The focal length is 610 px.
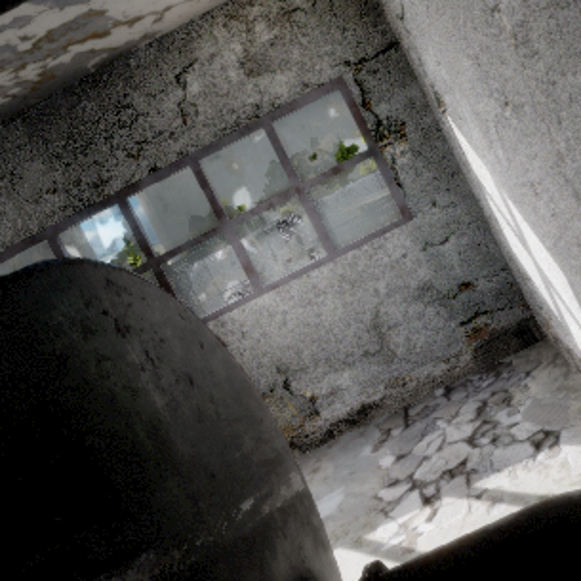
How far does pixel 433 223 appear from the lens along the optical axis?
9.24 meters

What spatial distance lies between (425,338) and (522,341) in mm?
1526

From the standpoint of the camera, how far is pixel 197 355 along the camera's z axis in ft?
13.6

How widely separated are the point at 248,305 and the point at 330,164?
37977 millimetres

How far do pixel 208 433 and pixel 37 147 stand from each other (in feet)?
25.5

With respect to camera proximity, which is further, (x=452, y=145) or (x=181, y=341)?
(x=452, y=145)

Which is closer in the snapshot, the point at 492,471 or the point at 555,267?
the point at 555,267

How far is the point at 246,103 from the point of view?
9.35 m

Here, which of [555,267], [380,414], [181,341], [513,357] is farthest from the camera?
[380,414]

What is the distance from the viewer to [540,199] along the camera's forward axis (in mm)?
5039

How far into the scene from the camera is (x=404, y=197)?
9230mm

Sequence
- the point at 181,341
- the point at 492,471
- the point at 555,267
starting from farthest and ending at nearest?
the point at 492,471
the point at 555,267
the point at 181,341

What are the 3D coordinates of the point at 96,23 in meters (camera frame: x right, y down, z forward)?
(-2.54, -3.55, 8.08)

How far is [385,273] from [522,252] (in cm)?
260

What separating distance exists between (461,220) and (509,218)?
7.08 feet

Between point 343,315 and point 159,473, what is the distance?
6.76 metres

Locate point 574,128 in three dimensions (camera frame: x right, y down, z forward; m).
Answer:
(1.67, -0.96, 3.34)

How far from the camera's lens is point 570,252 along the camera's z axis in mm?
4930

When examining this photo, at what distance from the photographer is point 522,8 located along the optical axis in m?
3.17

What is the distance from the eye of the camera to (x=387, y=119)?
29.7 feet

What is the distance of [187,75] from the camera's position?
942cm

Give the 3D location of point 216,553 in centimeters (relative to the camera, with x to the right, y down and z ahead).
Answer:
(-35, 130, 330)

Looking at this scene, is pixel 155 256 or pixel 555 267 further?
pixel 155 256
